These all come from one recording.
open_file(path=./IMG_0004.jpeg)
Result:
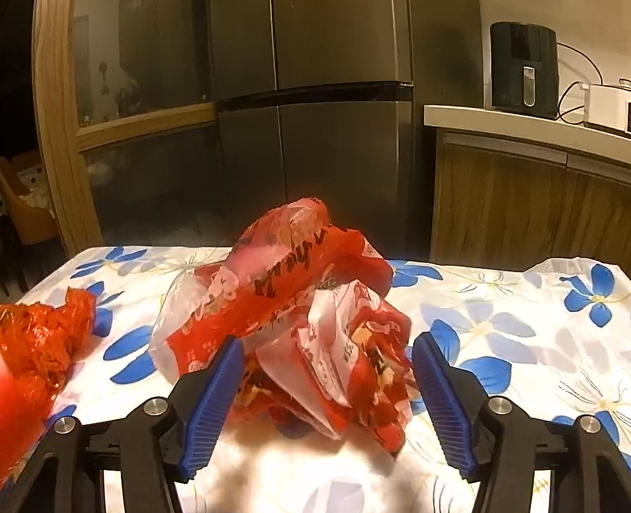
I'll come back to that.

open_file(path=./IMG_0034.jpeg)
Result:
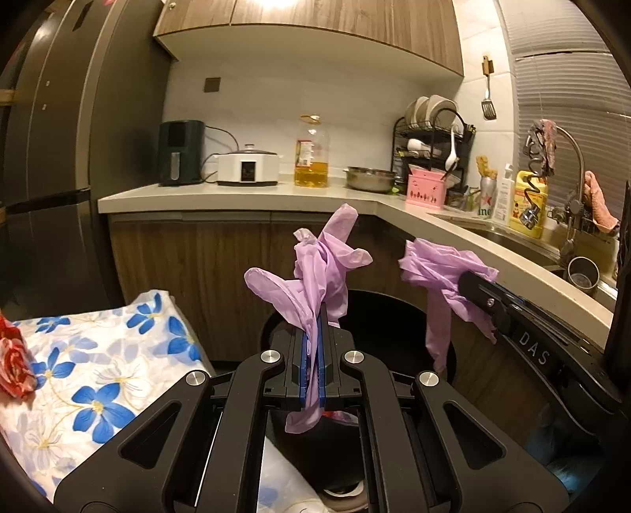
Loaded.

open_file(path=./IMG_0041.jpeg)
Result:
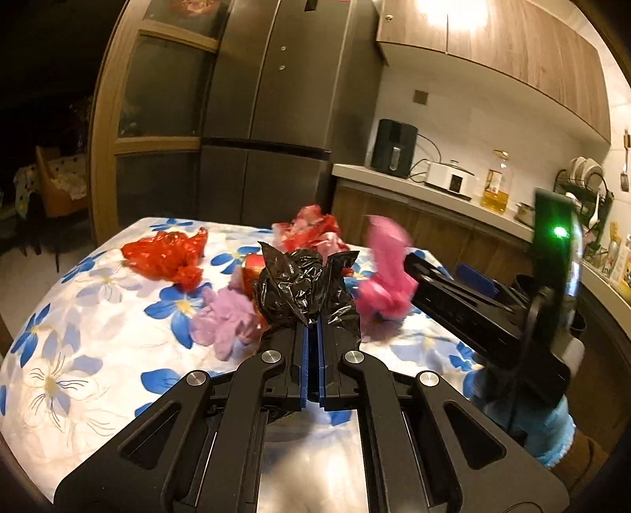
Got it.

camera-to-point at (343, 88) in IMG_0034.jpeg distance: 1.117 m.
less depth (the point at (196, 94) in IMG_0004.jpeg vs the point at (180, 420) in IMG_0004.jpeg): The point at (180, 420) in IMG_0004.jpeg.
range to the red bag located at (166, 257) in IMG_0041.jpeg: 0.275 m.
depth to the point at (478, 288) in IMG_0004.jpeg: 0.296 m.
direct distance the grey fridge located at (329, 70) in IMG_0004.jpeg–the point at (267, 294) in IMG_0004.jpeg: 0.717 m.
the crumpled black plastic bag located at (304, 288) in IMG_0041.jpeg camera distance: 0.119 m.
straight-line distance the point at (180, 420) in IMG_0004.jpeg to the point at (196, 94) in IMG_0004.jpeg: 1.287 m.
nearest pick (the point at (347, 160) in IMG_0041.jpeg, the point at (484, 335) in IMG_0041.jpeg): The point at (484, 335) in IMG_0041.jpeg.
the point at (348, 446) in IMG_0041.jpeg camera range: 0.148 m.
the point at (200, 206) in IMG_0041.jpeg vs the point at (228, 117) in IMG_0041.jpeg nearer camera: The point at (228, 117) in IMG_0041.jpeg.
